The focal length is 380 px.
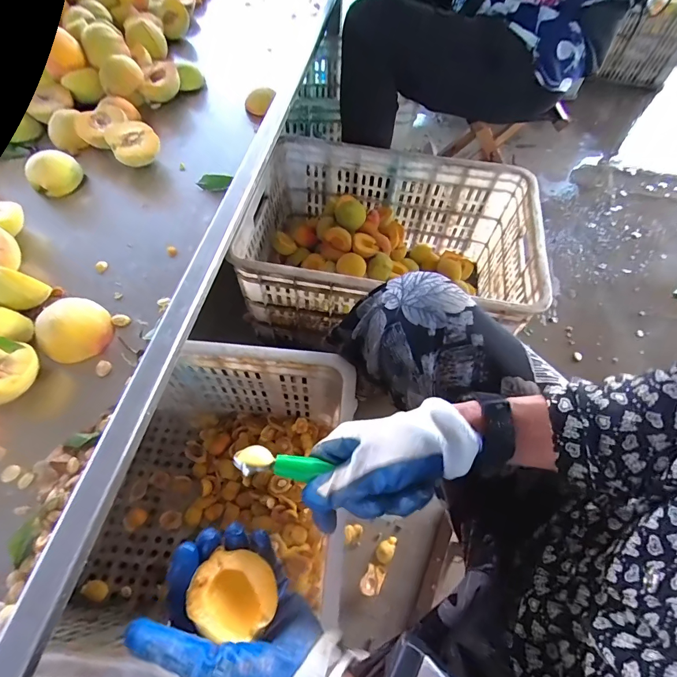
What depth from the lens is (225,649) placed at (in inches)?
9.32

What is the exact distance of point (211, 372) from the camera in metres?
0.58

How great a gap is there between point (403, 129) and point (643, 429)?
844 millimetres

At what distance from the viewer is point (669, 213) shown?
3.599 feet

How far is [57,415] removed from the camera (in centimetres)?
34.1

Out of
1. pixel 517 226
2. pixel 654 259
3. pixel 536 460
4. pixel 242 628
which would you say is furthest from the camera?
pixel 654 259

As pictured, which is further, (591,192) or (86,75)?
(591,192)

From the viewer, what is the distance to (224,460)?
671 millimetres

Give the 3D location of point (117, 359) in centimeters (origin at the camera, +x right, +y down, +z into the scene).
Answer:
(-21.7, 2.0, 36.8)

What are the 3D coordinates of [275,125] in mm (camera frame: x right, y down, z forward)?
(-81, -277, 488)

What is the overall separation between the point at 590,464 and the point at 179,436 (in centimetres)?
66.4

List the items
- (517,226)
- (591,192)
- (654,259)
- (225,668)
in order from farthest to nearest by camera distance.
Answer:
(591,192), (654,259), (517,226), (225,668)

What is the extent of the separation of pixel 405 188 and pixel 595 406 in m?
0.64

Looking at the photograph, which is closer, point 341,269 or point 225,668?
point 225,668

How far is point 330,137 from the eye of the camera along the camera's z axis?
0.92 m

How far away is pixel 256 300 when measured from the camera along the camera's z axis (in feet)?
2.30

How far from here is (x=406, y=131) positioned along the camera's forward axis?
0.90 m

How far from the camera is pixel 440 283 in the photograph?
37.8 cm

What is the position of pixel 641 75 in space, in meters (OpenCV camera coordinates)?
(1.103, -0.955, 1.366)

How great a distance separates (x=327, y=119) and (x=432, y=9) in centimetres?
29.4

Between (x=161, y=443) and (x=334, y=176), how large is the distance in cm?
64.8

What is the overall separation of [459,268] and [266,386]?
537mm

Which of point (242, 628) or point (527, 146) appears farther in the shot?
point (527, 146)
